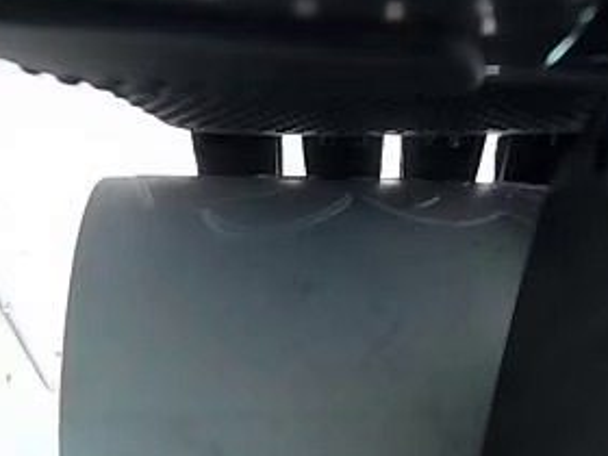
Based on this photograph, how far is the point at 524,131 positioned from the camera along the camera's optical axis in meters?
0.072

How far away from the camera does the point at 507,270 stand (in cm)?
8.2

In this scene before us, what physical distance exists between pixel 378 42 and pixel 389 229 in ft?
0.129

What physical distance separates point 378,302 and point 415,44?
3.8 centimetres

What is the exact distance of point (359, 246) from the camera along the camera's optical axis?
87 mm

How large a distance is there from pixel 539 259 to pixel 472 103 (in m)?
0.016

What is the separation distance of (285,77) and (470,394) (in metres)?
0.042

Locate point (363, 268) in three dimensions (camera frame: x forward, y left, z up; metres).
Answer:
(0.084, -0.008, -0.005)

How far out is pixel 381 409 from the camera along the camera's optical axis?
0.075m

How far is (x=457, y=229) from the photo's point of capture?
3.42 inches

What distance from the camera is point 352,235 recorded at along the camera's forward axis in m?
0.088

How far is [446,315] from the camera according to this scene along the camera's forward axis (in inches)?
3.14

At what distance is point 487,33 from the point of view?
51 mm

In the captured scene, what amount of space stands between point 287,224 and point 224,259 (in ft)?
0.033

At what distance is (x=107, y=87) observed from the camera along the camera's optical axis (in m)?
0.065

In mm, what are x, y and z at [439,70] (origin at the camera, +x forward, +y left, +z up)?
(55, -11, 13)

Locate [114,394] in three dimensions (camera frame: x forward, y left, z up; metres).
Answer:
(0.078, 0.023, -0.020)

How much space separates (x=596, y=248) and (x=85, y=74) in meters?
0.047
